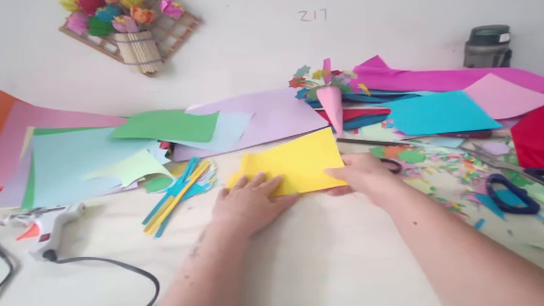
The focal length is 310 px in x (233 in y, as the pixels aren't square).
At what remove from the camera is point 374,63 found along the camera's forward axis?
0.736m

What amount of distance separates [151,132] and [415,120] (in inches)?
20.37

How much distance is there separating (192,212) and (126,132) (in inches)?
12.94

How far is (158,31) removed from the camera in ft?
2.177

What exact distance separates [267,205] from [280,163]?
0.154m

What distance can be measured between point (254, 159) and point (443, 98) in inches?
15.42

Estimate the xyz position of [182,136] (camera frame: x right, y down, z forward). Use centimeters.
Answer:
(-18.2, -4.5, 62.2)

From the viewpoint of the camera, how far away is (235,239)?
0.996ft

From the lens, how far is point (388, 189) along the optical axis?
0.323 m

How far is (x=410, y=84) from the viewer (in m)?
0.647

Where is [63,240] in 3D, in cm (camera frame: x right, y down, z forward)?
(-27.2, 15.0, 41.8)

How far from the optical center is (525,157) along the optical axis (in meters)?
0.415

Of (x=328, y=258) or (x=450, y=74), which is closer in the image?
(x=328, y=258)

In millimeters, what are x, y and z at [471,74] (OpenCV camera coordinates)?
(415, -217, 611)

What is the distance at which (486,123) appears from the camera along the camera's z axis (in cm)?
49.4

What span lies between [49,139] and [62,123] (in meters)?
0.050

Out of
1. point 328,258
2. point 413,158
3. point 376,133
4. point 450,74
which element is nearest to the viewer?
point 328,258

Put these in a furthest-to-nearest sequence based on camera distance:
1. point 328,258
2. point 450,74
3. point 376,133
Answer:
point 450,74
point 376,133
point 328,258

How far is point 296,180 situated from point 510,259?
267 mm

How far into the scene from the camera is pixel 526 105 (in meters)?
0.501

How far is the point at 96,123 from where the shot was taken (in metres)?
0.658
